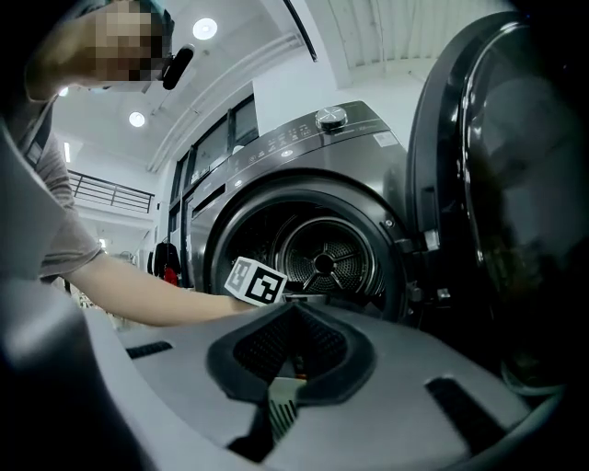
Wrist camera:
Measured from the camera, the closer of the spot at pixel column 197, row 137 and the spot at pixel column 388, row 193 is the spot at pixel column 388, row 193.
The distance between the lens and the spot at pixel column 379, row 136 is 20.6 cm.
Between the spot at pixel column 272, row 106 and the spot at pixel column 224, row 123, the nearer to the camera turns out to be the spot at pixel column 272, row 106.
